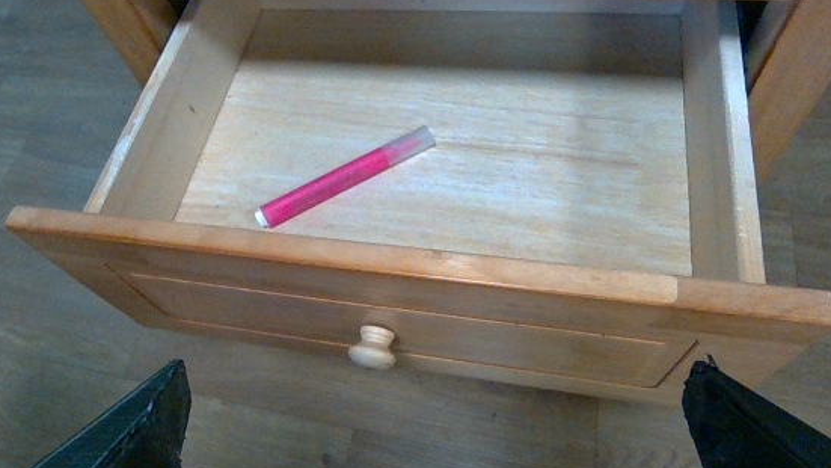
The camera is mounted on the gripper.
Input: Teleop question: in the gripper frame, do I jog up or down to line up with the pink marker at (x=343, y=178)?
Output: It's down in the gripper's frame.
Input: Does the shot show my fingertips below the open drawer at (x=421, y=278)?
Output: Yes.
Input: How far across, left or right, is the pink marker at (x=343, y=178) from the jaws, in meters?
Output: Close to 0.031 meters left.
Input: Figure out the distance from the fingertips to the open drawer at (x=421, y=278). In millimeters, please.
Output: 154 millimeters away.
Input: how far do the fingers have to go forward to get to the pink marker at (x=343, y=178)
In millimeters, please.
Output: About 291 millimeters.
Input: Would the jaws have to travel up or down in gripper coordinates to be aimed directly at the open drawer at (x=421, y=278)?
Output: The gripper should go down.
